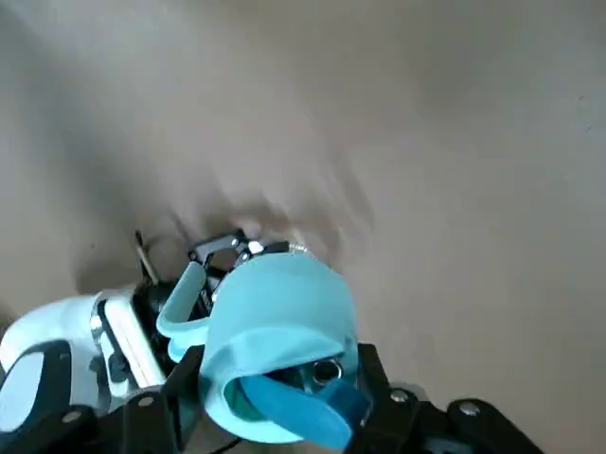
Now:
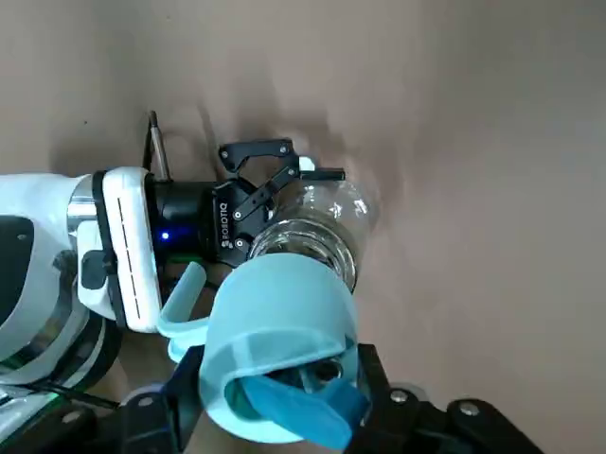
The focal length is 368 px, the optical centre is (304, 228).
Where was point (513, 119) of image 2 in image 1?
[411, 166]
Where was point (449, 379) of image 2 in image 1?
[435, 385]
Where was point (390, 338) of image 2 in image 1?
hidden
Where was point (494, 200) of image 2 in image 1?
[419, 231]
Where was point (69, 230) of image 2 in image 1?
[95, 340]
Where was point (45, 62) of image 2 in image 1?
[54, 210]
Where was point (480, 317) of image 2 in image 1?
[442, 327]
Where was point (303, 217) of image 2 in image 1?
hidden
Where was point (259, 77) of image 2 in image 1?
[209, 182]
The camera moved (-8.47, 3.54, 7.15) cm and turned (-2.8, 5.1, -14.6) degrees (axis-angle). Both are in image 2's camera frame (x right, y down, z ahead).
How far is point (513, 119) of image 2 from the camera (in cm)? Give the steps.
Same point in image 1: (411, 166)
Lens distortion: small
Without the rotation = (411, 166) rotated by (2.8, -5.1, 14.6) degrees = (391, 174)
Parallax in x = 391 − 513 = -122 px
Pixels from centre = 391 − 304 = 87 px
Depth = (focal length × move right − pixels from centre × move ahead) / parallax = (368 × (-8.47) − 87 × 7.15) / (-122) = (-3116.96 − 622.05) / (-122) = -3739.01 / (-122) = 30.6 cm
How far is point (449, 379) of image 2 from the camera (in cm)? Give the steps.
Same point in image 1: (435, 385)
Lens distortion: small
Without the rotation = (435, 385) rotated by (2.8, -5.1, 14.6) degrees = (358, 384)
Parallax in x = 358 − 449 = -91 px
Pixels from centre = 358 − 304 = 54 px
Depth = (focal length × move right − pixels from centre × move ahead) / parallax = (368 × (-8.47) − 54 × 7.15) / (-91) = (-3116.96 − 386.1) / (-91) = -3503.06 / (-91) = 38.5 cm
